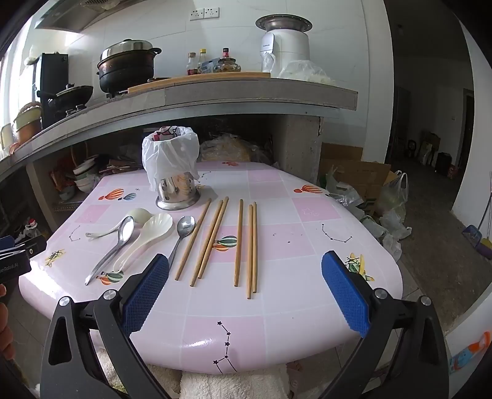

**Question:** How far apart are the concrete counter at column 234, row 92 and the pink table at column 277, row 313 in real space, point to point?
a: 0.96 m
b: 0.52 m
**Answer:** b

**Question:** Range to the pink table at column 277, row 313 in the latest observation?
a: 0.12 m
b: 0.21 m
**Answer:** b

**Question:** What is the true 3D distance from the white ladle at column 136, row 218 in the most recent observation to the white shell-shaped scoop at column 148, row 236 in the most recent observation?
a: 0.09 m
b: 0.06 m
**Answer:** b

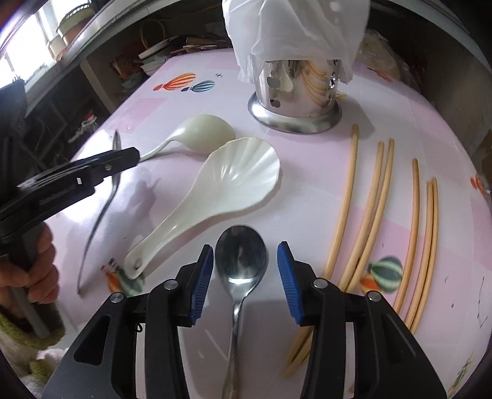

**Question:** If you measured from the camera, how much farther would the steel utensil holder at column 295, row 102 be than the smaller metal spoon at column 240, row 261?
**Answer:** 0.04 m.

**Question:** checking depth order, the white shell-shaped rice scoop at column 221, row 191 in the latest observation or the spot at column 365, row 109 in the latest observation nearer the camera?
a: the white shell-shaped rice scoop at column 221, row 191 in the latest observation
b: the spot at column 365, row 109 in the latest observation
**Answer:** a

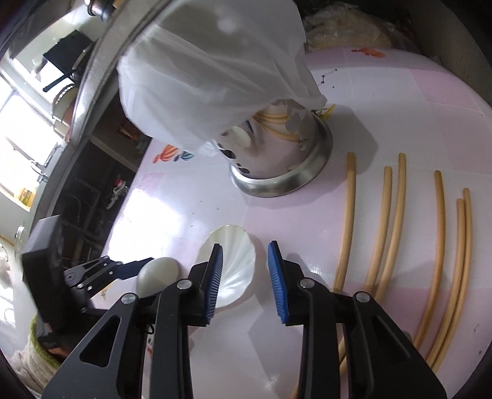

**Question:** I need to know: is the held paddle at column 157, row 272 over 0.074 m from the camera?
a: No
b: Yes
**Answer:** b

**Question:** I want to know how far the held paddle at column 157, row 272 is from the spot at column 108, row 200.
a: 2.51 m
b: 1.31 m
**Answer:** b

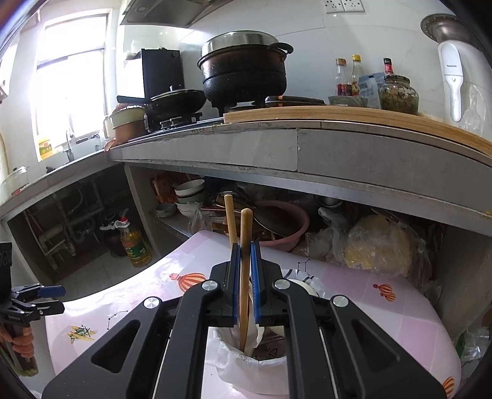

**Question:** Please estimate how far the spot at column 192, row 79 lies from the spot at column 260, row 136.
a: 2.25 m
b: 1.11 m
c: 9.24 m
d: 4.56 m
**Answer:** b

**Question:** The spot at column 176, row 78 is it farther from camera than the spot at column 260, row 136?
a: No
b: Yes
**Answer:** b

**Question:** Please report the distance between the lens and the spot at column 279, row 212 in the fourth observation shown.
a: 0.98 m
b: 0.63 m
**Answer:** b

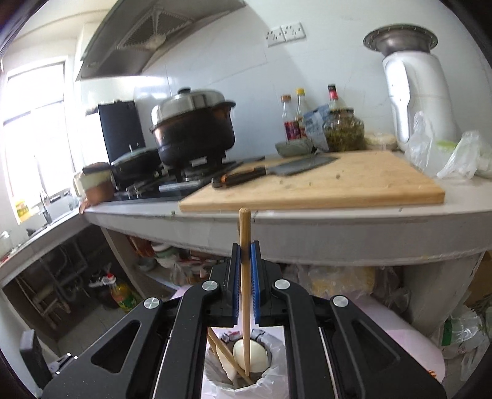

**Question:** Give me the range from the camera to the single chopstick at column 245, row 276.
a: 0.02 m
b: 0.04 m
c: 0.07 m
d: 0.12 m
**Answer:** d

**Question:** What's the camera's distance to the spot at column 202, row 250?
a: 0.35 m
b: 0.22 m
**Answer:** a

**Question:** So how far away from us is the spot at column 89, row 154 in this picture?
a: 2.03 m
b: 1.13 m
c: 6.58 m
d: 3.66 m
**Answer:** b

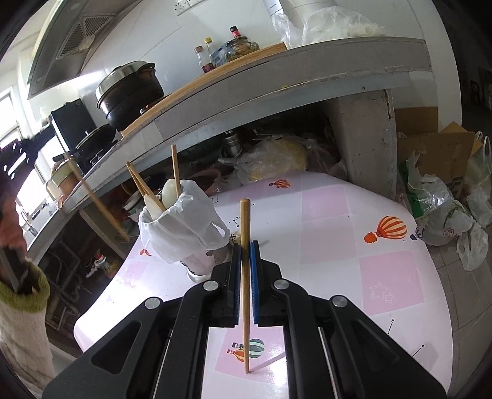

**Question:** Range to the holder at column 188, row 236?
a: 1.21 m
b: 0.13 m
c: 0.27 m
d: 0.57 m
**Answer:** c

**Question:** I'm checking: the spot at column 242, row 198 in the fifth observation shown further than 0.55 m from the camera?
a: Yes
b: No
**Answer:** b

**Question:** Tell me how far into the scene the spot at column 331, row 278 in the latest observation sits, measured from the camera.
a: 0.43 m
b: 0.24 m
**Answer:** b

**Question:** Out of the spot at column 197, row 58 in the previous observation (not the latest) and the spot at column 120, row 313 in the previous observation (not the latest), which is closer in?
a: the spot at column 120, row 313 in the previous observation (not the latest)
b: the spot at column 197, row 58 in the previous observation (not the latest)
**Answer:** b

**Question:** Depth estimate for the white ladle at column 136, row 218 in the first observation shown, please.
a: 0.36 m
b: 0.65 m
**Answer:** a

